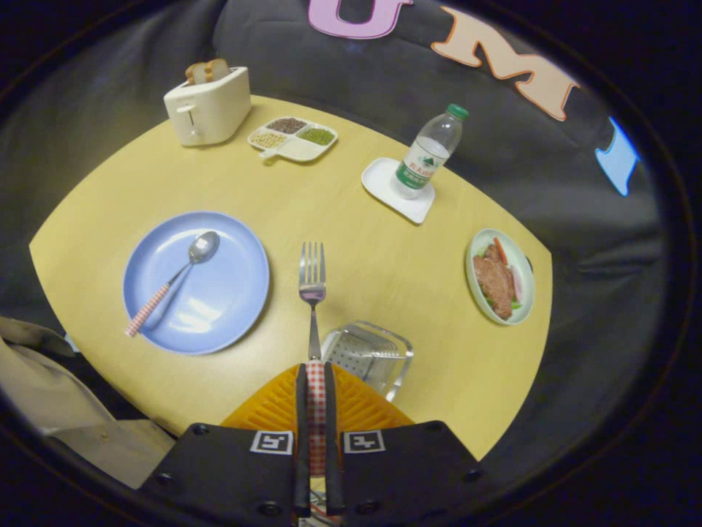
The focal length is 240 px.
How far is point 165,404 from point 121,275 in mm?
241

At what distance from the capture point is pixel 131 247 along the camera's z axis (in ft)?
0.885

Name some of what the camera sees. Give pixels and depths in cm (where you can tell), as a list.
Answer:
- yellow table [372, 263]: 35.6 cm
- small white dish [390, 194]: 41.9 cm
- light-coloured sleeve [50, 388]
- fork [312, 293]: 18.7 cm

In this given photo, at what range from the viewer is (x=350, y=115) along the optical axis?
0.541 meters

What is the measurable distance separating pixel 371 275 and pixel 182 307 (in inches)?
10.69

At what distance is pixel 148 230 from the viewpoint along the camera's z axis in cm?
28.8

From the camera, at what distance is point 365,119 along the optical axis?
0.540 m

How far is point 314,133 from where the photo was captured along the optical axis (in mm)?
434

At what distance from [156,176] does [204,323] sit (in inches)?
14.31

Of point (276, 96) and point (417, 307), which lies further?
point (276, 96)

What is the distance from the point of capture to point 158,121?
48.8 cm

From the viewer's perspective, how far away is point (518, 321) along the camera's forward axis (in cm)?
34.7

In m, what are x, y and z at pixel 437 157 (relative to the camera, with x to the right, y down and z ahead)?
(0.140, -0.187, 0.323)

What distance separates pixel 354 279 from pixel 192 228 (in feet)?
0.832

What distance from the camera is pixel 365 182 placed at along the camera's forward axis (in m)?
0.412

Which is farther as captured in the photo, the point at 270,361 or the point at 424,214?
the point at 424,214

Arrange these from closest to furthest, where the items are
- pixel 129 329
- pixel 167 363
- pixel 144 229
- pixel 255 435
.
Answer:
1. pixel 255 435
2. pixel 129 329
3. pixel 167 363
4. pixel 144 229

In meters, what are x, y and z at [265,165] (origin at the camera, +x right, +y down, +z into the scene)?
(-0.150, -0.211, 0.388)
